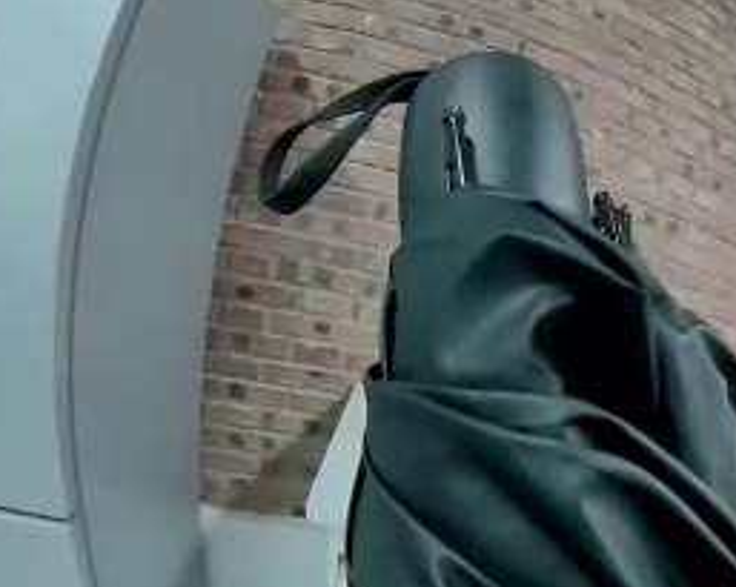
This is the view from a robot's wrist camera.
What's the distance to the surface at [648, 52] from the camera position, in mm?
about 964 mm
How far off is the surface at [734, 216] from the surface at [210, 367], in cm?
about 144.9 cm
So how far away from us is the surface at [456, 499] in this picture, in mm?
about 59 mm
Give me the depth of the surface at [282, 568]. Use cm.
about 103.9 cm
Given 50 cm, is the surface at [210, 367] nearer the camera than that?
no
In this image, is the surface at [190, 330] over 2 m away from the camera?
no
